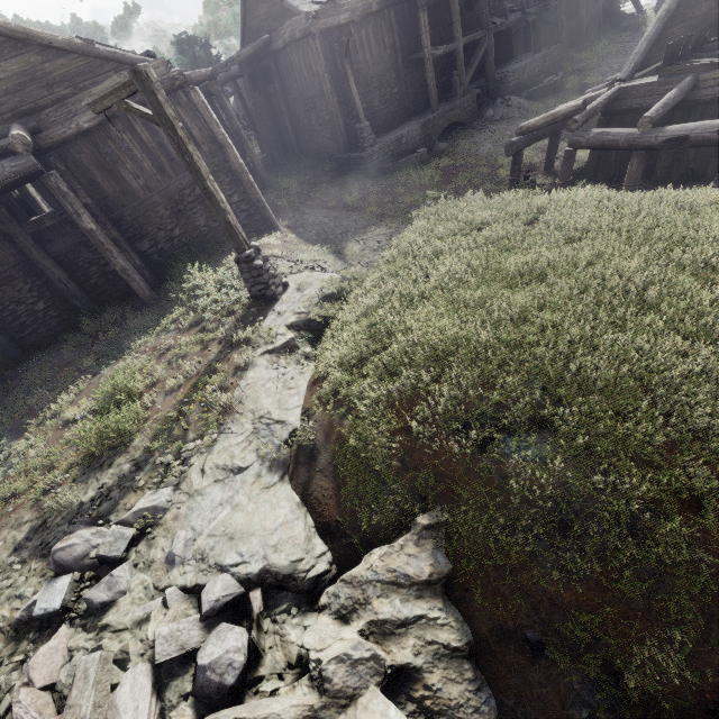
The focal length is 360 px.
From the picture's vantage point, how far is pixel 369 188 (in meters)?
18.6

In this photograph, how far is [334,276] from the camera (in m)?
8.73

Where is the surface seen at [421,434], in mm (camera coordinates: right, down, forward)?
(794, 951, 4578)

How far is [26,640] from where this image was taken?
432cm

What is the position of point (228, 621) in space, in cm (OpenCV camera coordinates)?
(-151, 304, 416)

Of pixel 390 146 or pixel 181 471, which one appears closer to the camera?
pixel 181 471

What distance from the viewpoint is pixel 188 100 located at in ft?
38.1

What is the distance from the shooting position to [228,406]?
6488mm

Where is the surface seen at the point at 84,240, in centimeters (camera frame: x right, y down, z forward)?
(-891, -384, 1166)

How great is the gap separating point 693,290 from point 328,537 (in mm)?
5465

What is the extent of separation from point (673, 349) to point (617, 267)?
152 cm

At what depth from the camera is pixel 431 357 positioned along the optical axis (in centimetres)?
510

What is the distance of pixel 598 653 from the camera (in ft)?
10.7

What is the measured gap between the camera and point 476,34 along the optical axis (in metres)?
19.9

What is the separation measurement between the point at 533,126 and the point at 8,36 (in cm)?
1600

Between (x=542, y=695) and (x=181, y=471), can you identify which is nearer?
(x=542, y=695)

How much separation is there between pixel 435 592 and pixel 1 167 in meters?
12.8

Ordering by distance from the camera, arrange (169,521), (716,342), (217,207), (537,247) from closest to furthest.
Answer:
(716,342), (169,521), (537,247), (217,207)

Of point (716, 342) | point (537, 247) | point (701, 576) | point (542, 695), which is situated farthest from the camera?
point (537, 247)

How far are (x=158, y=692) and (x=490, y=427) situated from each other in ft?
14.8

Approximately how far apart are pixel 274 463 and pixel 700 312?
583 cm

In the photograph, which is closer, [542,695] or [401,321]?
[542,695]

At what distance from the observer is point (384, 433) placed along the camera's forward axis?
466 cm
